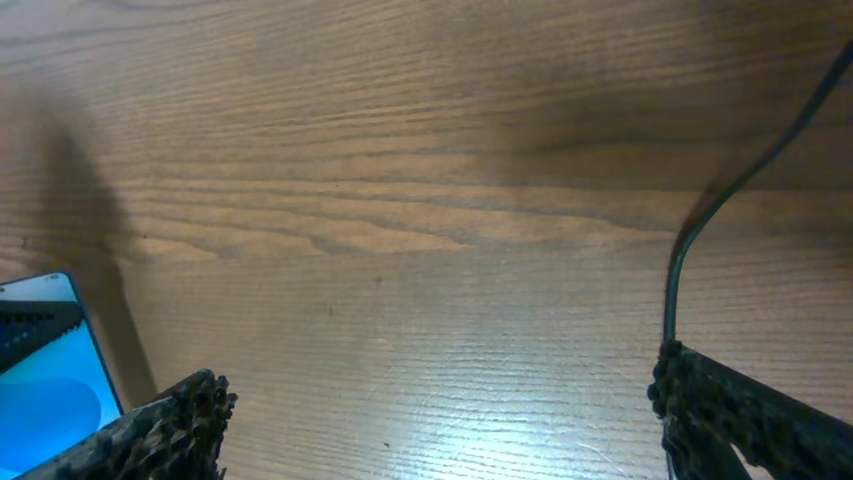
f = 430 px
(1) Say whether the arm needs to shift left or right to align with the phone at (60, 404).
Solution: Looks like left.
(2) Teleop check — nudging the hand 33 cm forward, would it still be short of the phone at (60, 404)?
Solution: no
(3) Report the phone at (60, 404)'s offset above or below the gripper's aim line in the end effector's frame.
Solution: It's 14.0 cm down.
